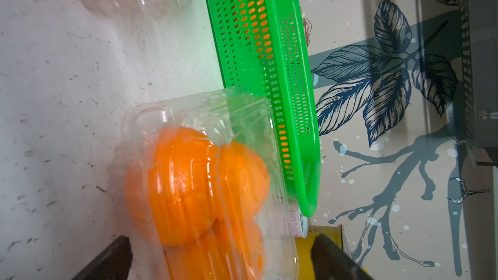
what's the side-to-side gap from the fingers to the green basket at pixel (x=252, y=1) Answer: right by 0.034 m
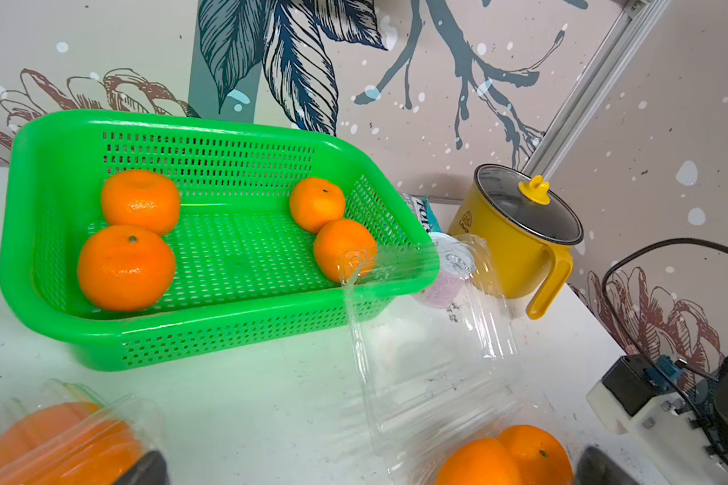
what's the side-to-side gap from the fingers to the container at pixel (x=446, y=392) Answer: right by 0.085 m
